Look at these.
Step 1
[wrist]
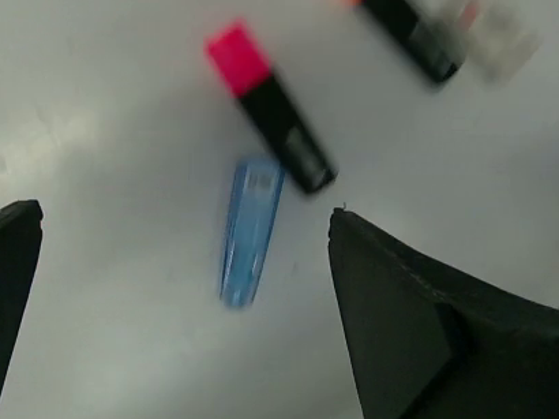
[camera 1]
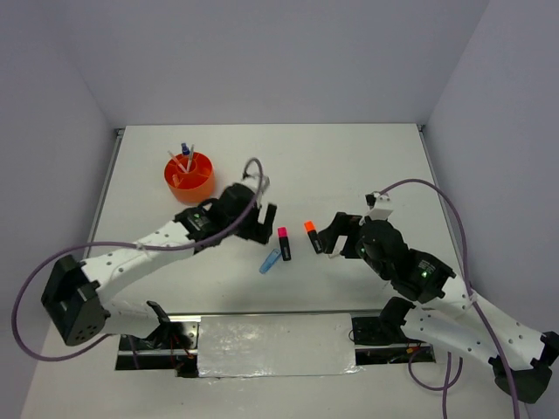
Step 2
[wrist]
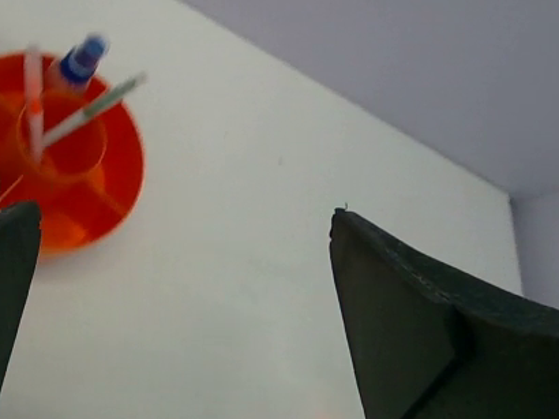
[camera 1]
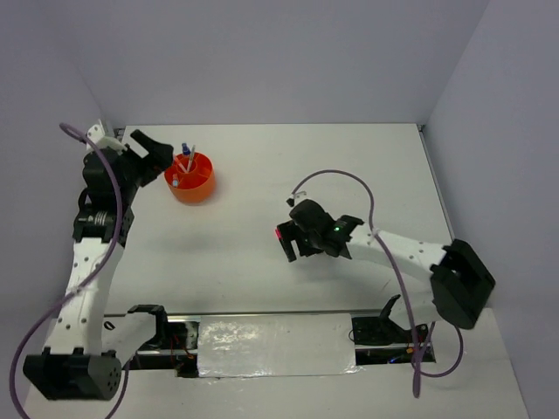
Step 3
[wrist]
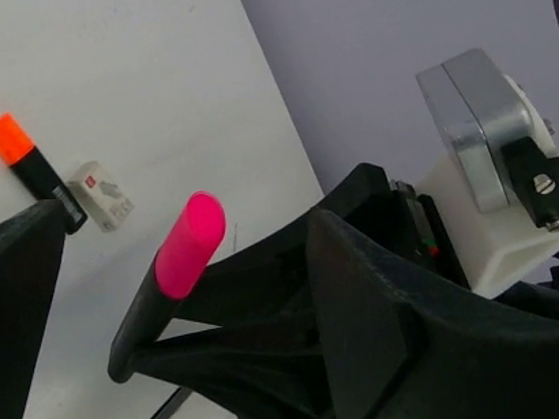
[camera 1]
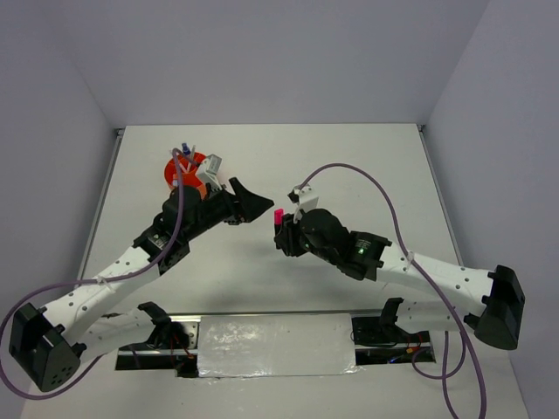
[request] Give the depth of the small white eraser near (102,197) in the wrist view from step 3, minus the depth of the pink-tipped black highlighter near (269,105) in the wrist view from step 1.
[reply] 153 millimeters
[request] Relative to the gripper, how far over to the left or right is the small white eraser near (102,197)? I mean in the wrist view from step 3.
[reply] left: 79 millimeters
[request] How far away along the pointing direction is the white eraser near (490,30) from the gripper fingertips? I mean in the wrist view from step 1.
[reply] 170 millimeters
